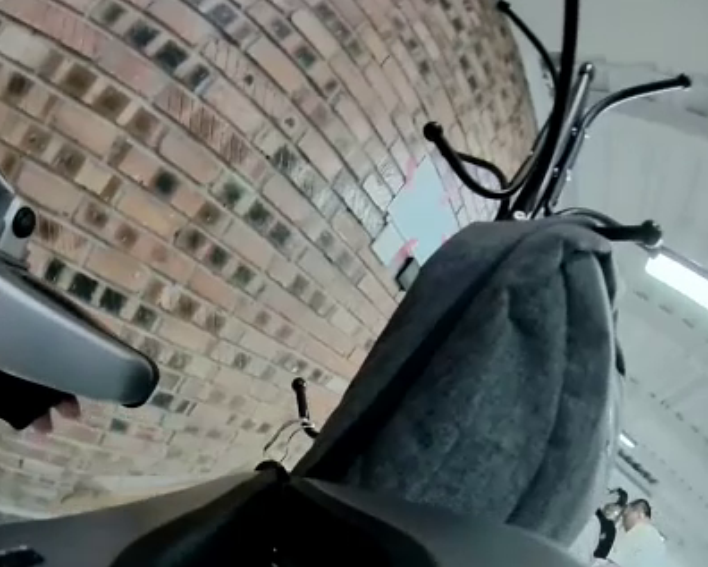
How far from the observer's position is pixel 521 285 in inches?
4.17

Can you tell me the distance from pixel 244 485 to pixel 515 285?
0.426 ft

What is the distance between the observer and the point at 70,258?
0.313 m

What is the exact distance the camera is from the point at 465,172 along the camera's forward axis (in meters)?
0.284

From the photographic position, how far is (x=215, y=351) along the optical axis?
1.804 feet

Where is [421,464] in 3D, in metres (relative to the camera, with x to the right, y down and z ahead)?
(0.026, 0.061, 0.082)

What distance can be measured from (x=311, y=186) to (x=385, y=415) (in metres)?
0.559

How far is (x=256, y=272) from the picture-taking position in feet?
1.845

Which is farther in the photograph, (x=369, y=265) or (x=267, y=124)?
(x=369, y=265)

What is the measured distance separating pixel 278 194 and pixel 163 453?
74.0 cm

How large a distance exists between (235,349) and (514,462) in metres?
0.614

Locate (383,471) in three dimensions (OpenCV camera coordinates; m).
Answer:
(0.014, 0.067, 0.084)

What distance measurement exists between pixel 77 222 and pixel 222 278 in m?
0.293

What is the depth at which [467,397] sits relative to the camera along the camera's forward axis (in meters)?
0.090

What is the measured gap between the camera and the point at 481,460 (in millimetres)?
80

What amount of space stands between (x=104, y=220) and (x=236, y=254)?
0.258 meters

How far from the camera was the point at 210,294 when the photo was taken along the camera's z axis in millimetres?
506

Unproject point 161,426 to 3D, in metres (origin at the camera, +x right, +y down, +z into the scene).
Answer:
(-0.479, 0.352, 0.501)

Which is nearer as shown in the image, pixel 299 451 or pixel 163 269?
pixel 163 269

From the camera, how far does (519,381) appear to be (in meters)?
0.092

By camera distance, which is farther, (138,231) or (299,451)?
(299,451)
